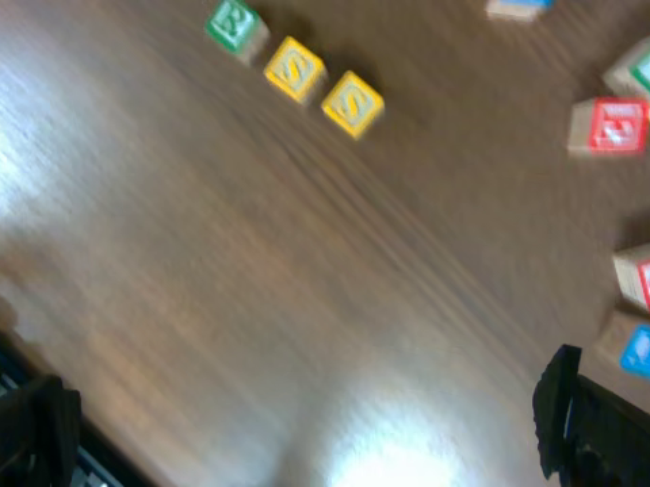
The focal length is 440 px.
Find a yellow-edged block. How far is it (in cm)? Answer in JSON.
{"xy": [352, 106], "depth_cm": 29.4}
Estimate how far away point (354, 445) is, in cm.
37.2
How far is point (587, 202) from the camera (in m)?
0.303
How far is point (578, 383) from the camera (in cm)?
7.9
